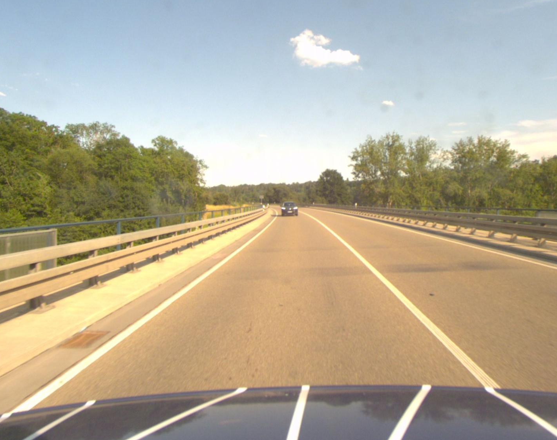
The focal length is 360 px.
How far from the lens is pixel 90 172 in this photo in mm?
79344

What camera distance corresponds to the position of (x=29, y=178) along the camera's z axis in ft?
166

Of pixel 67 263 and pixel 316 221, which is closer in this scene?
pixel 67 263

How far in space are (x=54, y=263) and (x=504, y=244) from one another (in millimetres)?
12038

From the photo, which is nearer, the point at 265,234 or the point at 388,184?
the point at 265,234

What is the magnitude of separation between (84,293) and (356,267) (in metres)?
5.84

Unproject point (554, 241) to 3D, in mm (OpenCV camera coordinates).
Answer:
(6955, 537, 8441)

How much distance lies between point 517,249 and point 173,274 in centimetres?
959

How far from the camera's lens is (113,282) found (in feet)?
24.8

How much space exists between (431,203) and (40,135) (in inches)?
3297

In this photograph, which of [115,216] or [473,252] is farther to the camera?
[115,216]

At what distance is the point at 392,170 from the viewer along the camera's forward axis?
7450 centimetres

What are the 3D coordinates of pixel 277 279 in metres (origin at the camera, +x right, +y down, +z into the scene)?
(0.02, 1.28, 7.85)

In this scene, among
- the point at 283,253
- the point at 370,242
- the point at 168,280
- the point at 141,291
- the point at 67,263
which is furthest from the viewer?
the point at 370,242

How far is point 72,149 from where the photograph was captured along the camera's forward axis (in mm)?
75870

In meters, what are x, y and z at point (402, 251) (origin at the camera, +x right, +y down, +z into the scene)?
(4.06, 1.00, 11.22)

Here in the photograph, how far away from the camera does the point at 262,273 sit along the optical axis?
8.61 m

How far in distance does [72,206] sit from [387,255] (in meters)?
53.4

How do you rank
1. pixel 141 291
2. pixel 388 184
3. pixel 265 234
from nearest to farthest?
pixel 141 291 → pixel 265 234 → pixel 388 184

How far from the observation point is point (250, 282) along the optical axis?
7.68 meters

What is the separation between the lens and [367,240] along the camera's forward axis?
14.4 meters

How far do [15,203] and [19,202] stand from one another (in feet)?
2.77

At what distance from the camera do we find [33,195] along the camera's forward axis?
50048mm
